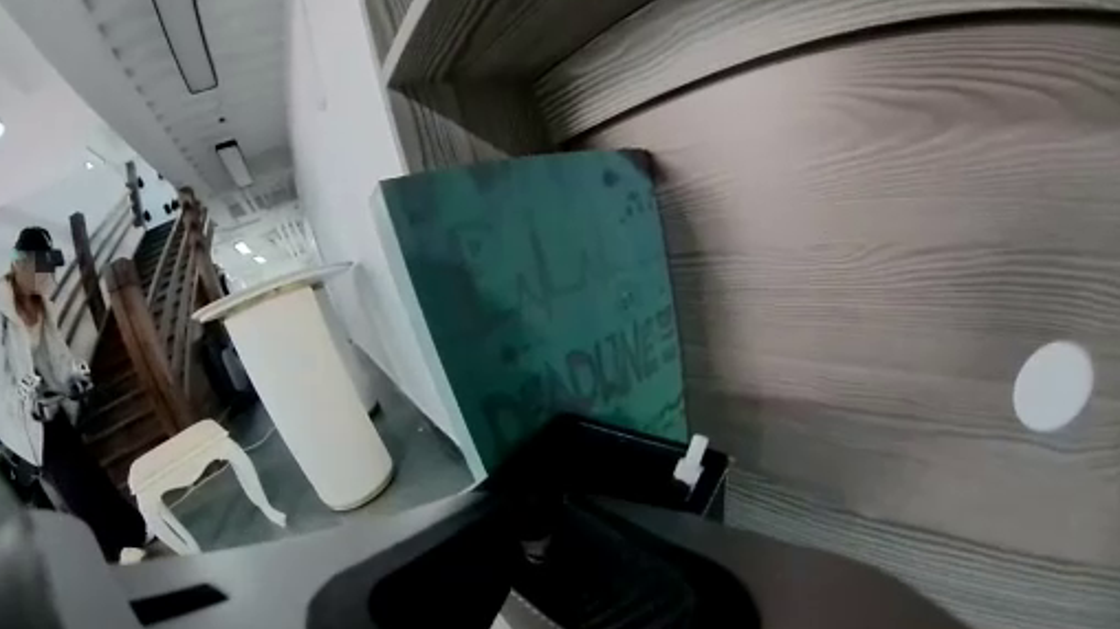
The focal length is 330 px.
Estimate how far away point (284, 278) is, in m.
0.78
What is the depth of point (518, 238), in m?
0.15
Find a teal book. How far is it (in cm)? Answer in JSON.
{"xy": [540, 291], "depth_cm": 16.0}
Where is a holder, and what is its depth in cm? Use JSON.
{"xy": [628, 447], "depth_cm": 14.5}
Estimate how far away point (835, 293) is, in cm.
14.0
